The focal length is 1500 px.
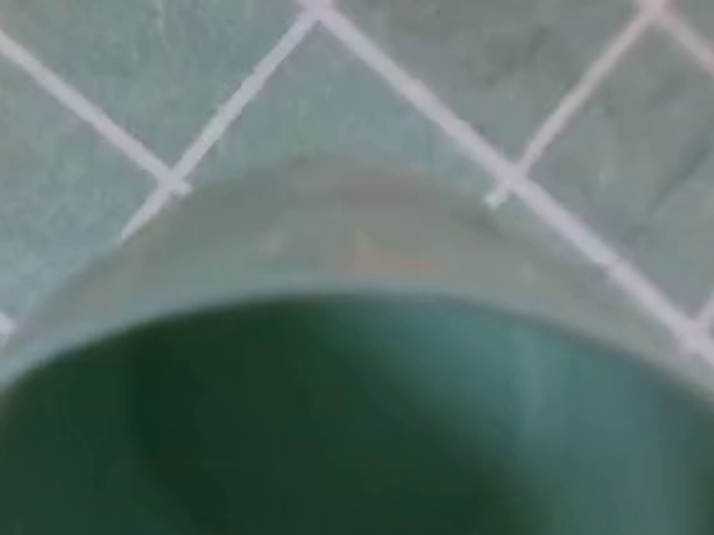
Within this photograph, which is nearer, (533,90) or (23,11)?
(23,11)

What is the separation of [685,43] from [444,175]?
0.051 meters

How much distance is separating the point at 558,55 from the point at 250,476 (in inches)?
4.81

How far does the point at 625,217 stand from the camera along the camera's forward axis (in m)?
0.294

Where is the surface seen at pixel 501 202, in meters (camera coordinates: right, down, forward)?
(0.027, -0.012, 0.288)

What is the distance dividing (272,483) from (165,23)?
4.01 inches

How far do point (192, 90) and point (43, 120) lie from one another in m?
0.027

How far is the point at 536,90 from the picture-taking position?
11.17 inches

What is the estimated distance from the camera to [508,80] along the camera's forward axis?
0.282m

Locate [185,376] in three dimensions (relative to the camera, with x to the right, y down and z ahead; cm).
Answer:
(-2.2, 1.4, 19.4)

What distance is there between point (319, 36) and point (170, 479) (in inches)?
4.16

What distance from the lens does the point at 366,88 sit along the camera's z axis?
0.904 ft

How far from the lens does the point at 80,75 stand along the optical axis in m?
0.262

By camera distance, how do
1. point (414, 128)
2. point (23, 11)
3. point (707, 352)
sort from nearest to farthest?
point (23, 11), point (414, 128), point (707, 352)

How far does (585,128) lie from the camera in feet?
0.945

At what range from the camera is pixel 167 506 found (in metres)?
0.191

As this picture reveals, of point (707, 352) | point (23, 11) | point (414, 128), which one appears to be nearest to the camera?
point (23, 11)

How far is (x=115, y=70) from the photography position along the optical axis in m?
0.263

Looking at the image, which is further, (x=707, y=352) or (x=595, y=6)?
(x=707, y=352)

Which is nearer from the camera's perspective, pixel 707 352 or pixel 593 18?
pixel 593 18

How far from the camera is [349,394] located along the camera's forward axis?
196 millimetres

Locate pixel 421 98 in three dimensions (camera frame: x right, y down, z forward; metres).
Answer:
(0.012, -0.031, 0.279)

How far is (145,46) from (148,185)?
25mm
